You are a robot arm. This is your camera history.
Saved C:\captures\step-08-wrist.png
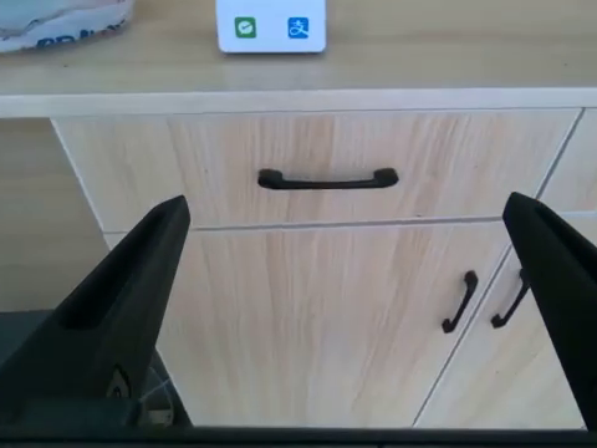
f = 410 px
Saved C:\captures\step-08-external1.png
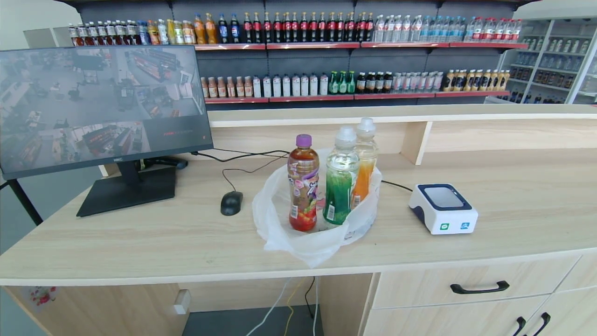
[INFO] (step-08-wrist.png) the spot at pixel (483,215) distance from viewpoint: 46.1 cm
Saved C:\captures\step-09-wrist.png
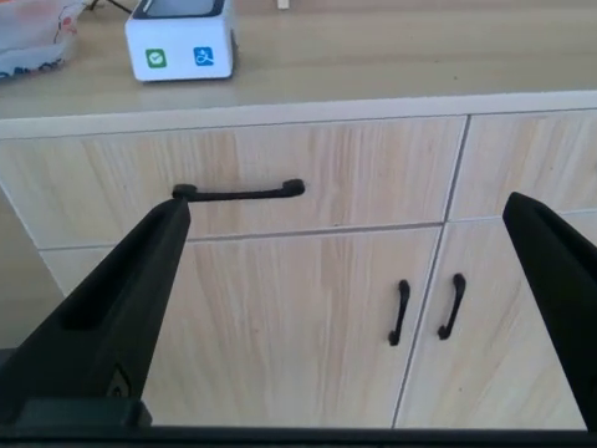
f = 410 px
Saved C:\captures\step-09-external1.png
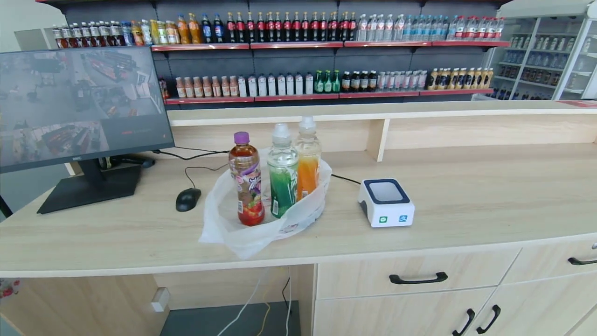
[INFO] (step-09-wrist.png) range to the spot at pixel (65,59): 47.4 cm
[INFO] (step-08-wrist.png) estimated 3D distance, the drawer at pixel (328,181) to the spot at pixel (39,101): 24.7 cm
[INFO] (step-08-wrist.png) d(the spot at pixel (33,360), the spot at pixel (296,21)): 34.6 cm
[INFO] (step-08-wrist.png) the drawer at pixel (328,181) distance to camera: 39.8 cm
